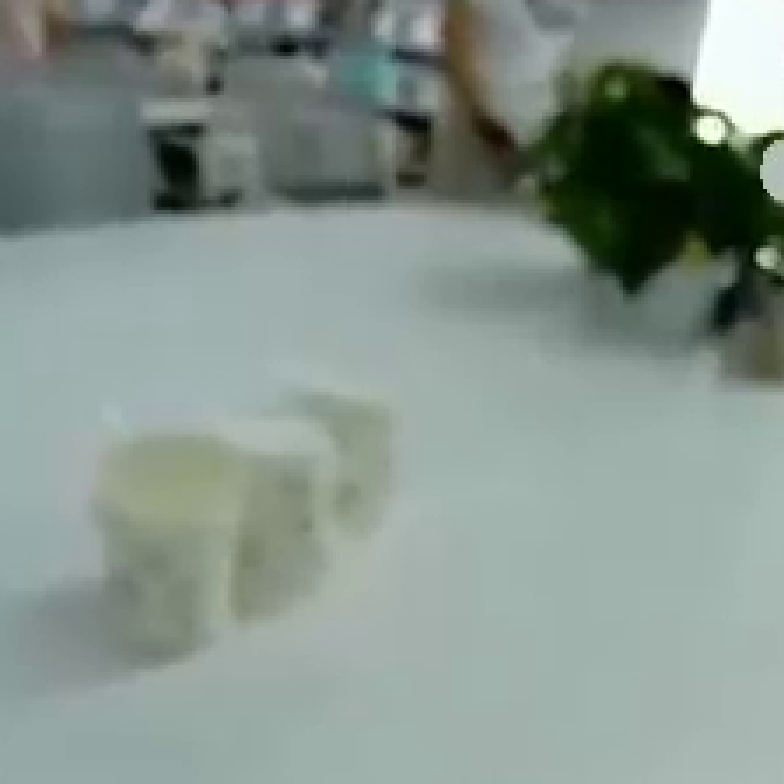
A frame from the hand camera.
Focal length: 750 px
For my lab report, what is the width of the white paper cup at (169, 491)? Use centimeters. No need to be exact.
6 cm
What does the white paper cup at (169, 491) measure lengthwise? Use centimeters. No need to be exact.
10 cm
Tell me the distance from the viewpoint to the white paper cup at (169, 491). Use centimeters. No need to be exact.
31 cm
